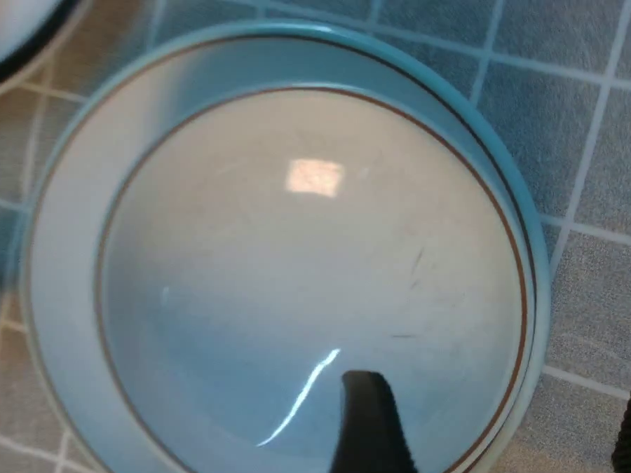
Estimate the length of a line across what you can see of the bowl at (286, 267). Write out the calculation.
True span ≈ 17.7 cm
Edge pixels: (26, 262), (547, 262)
Apparent span = 547 − 26 = 521 px
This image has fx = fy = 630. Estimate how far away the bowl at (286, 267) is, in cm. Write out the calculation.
Depth = focal length × true span ÷ apparent span = 630 × 17.7 ÷ 521 = 21.4 cm
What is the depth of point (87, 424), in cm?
23.2
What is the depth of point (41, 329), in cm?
23.2
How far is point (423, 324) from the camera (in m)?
0.210
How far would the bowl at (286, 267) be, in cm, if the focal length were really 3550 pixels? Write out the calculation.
Depth = focal length × true span ÷ apparent span = 3550 × 17.7 ÷ 521 = 120.6 cm
